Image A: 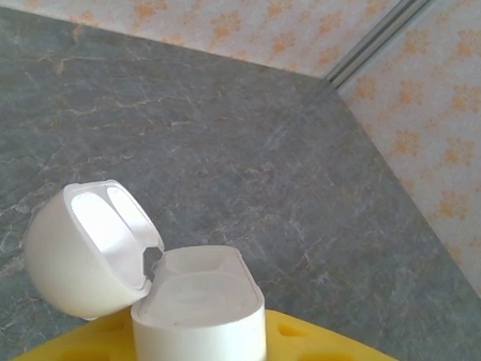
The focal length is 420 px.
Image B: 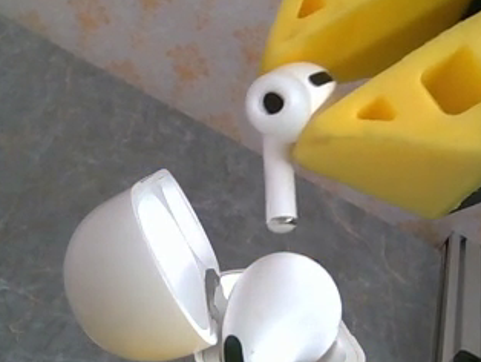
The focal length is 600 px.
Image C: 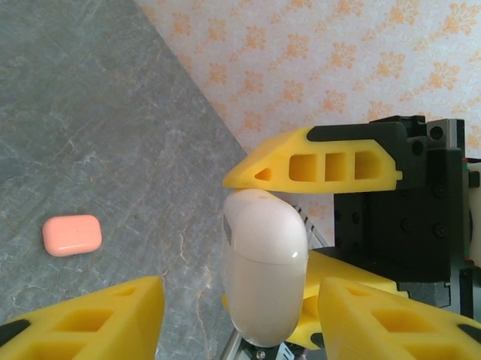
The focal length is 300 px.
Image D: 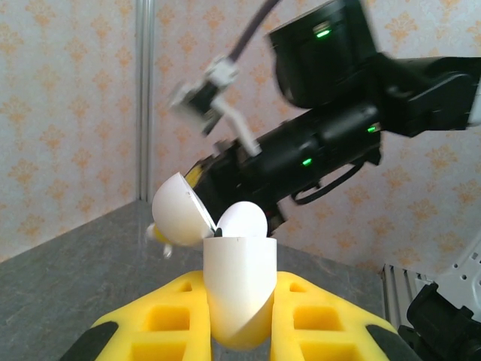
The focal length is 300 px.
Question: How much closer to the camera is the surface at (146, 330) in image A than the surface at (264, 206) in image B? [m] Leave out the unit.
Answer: 0.571

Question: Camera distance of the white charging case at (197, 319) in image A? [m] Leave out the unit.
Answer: 0.060

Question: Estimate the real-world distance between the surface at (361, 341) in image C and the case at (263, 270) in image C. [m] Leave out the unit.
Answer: 0.027

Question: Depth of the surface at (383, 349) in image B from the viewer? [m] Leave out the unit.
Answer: 0.521

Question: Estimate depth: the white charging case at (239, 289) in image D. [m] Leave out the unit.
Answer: 0.073

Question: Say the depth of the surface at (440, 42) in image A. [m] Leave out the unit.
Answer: 0.789

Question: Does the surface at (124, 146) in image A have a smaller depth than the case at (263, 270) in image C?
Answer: nope

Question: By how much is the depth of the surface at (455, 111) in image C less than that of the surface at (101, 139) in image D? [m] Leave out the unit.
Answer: 0.207

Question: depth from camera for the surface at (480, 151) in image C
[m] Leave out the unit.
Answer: 0.575

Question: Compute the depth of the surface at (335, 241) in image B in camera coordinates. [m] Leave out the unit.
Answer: 0.626

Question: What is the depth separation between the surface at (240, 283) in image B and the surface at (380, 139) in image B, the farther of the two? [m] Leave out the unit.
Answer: 0.031

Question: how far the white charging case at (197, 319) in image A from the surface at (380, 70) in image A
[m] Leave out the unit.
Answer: 0.888

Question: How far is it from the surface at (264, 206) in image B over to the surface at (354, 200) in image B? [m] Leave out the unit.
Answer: 0.164

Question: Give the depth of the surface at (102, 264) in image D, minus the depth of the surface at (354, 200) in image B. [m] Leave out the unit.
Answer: -0.144

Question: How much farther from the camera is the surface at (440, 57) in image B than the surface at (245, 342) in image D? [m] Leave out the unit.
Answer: 0.033

